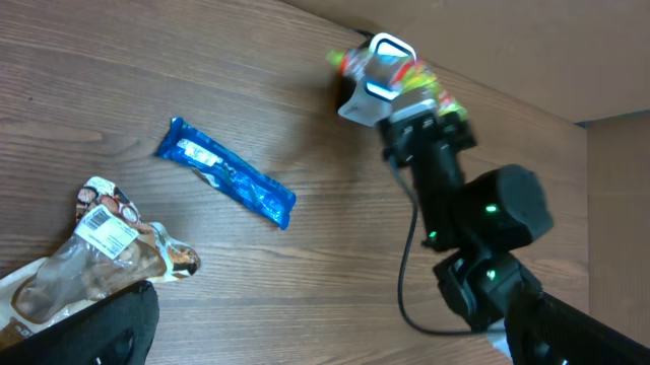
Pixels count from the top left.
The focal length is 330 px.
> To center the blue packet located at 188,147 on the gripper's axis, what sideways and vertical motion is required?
Left 16.7 cm, down 6.4 cm
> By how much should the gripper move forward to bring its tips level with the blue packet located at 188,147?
30.5 cm
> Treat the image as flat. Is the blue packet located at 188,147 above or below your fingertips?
Above
